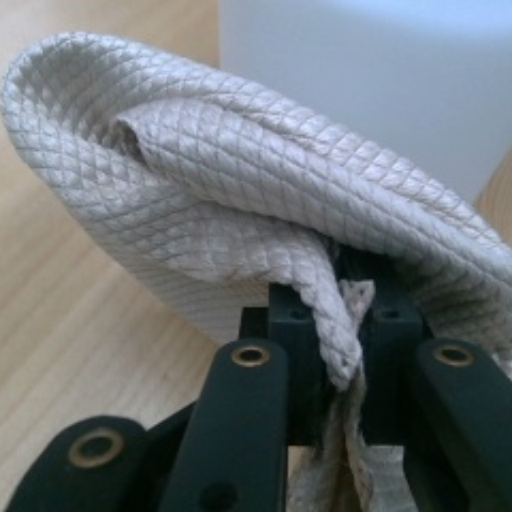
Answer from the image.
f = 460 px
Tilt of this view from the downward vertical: 31°
